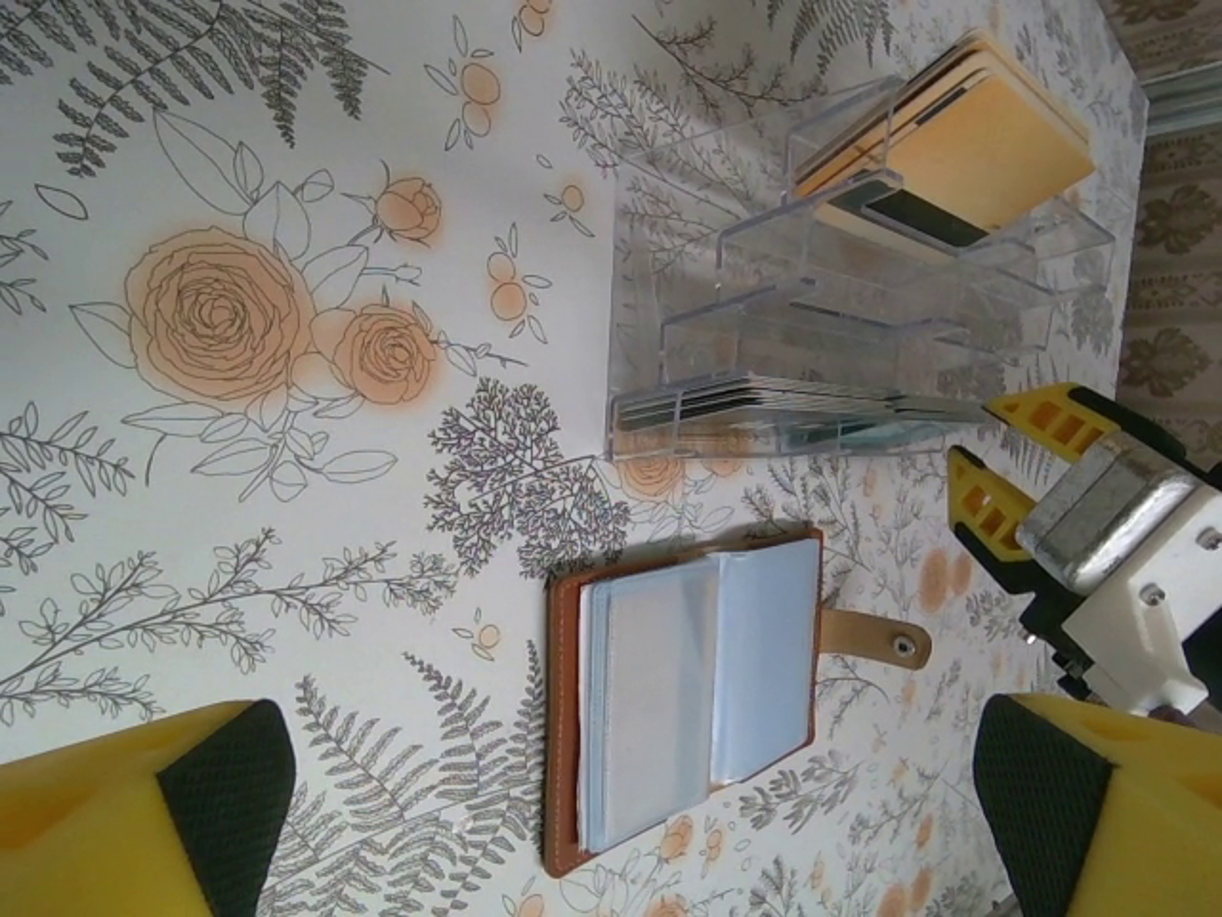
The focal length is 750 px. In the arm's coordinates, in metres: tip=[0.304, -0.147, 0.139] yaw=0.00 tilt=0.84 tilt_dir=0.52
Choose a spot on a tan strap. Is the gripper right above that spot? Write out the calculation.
Tan strap: at (875, 639)
Where the gripper would land: (276, 577)
Offset right in the picture ≈ 0.257 m
Offset up in the picture ≈ -0.070 m
Picture right, in the arm's axes = (cos(yaw), sin(yaw)) = (cos(0.00), sin(0.00)) = (1.000, 0.000)
Picture up, in the arm's axes = (-sin(yaw), cos(yaw)) = (0.000, 1.000)
Move = offset right × picture right + offset up × picture up = 0.257 × (1.000, 0.000) + (-0.070) × (0.000, 1.000) = (0.257, -0.070) m
New position = tip + move = (0.304, -0.147) + (0.257, -0.070) = (0.561, -0.217) m
Length of the move = √(0.257² + (-0.070)²) = 0.266 m
Lined up (within 0.02 m)? 0.266 ≥ 0.02, so no
